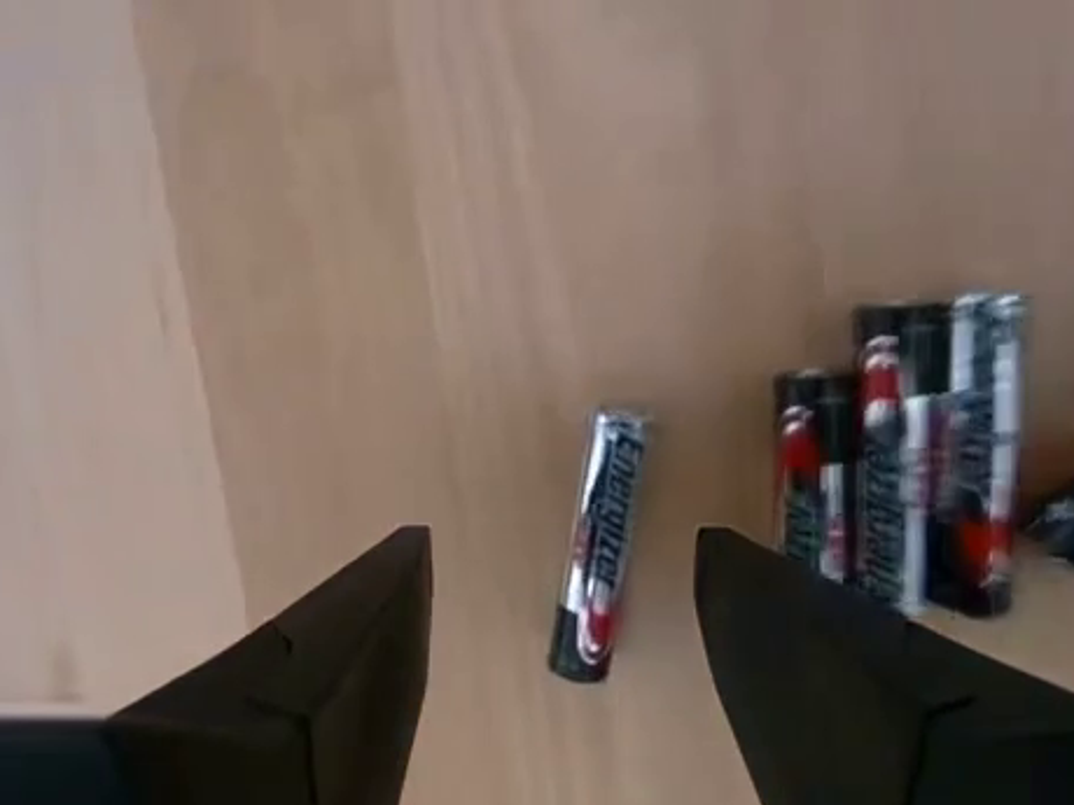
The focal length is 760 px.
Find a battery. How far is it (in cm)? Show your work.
Position in the image: (582, 645)
Edges: (575, 681), (625, 412)
Size in pixels = √((625 − 575)² + (681 − 412)²) = 274 px
Real size ≈ 4.3 cm
Depth = focal length × real size ÷ size in pixels = 760 × 4.3 ÷ 274 = 11.9 cm
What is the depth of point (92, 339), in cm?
14.3
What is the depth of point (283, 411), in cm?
13.4
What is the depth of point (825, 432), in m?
0.101
